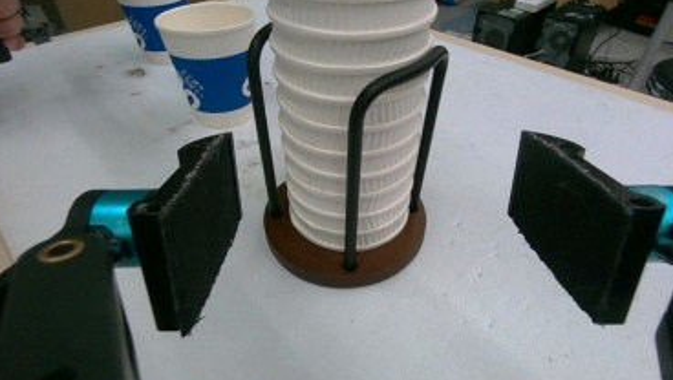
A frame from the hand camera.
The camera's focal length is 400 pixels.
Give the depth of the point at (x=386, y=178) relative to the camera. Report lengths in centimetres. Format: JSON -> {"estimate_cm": 20.7}
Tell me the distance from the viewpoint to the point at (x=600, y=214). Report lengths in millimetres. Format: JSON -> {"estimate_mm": 80}
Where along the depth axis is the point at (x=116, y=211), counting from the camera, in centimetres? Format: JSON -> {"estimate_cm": 8.1}
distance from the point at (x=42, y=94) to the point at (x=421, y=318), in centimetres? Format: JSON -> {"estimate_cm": 44.3}
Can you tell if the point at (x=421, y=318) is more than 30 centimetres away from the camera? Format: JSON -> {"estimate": false}
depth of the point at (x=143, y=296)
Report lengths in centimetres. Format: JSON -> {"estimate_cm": 23.0}
